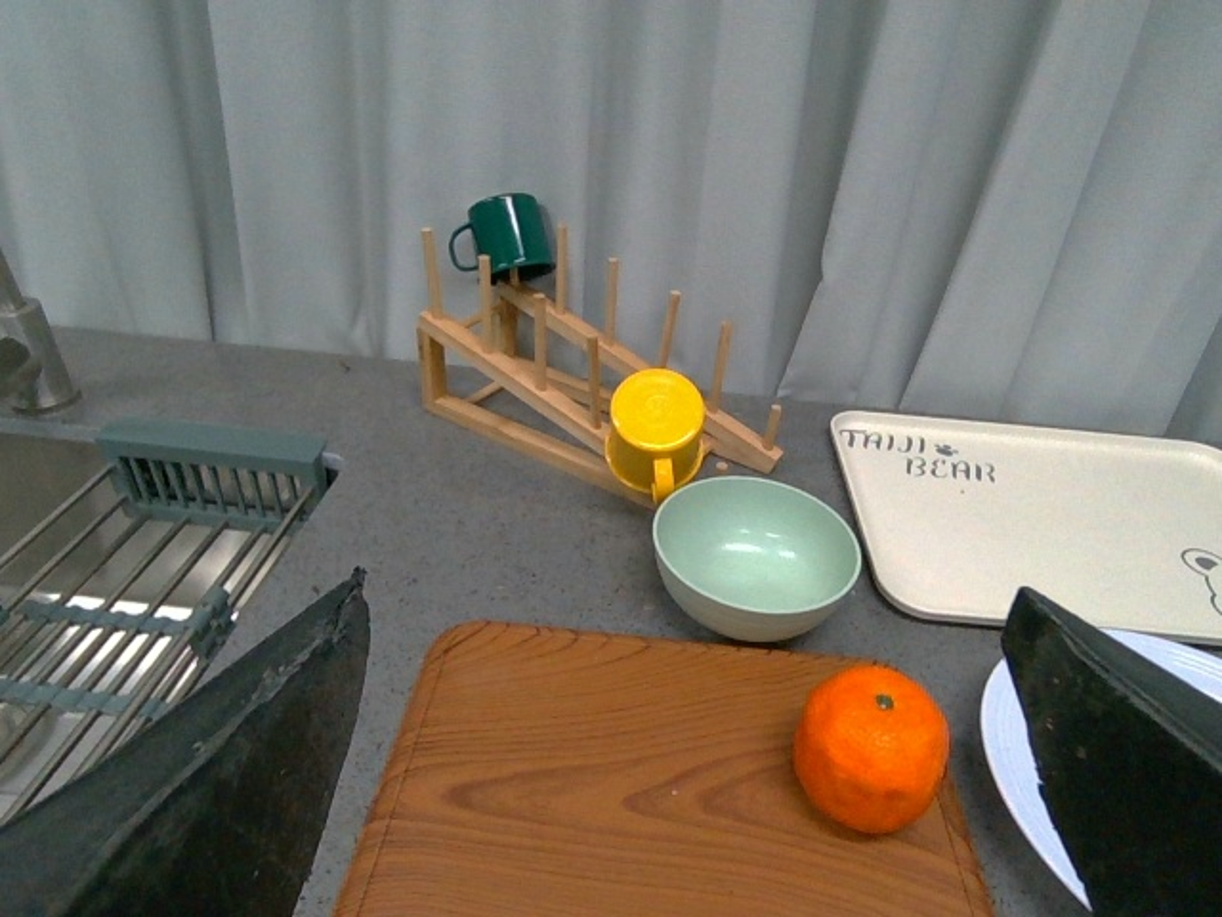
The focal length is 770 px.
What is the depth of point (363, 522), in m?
0.592
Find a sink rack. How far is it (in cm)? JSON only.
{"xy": [134, 574], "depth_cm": 62.3}
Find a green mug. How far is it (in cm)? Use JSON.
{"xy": [510, 235], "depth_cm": 70.3}
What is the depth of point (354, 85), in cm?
69.5
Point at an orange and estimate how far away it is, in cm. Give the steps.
Location: (873, 747)
Endpoints: (835, 821), (906, 677)
Span in the image = sqrt((906 - 835)^2 + (821 - 677)^2) = 161 px
Physical span ≈ 7.9 cm
Depth = focal length * physical span / span in the image = 770 * 7.9 / 161 = 37.8 cm
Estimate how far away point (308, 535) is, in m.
0.577
